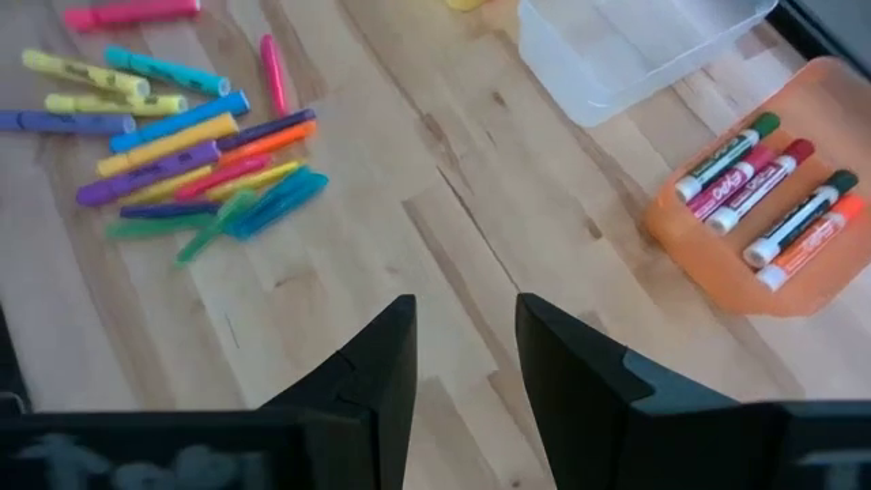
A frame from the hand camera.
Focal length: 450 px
1. Going to the green-capped marker located at <715, 165> and then back again, does the gripper move rightward first, in the camera's view?
Yes.
2. Which direction, as seen by the camera, would carry the pink-capped marker located at <267, 42> away from the green-capped marker located at <715, 165> rather than toward it: left or right?
Left.
3. If the gripper moved left, as seen from its wrist camera, would that carry it toward the pink-capped marker located at <267, 42>?
Yes.
4. If you guide a person facing the camera toward the orange bin located at <821, 104> by clock directions, with 12 straight ahead, is it closer to 9 o'clock or 3 o'clock?
9 o'clock.
5. Picture a shutter sliding up over the image from the bottom. Which gets covered first: the pink marker located at <702, 204> or the pink-capped marker located at <267, 42>?
The pink marker.
6. Suppose the image is rotated 180 degrees. Which of the green cap located at <766, 124> or the pink-capped marker located at <267, 42> would end up nearer the top edge?
The green cap.
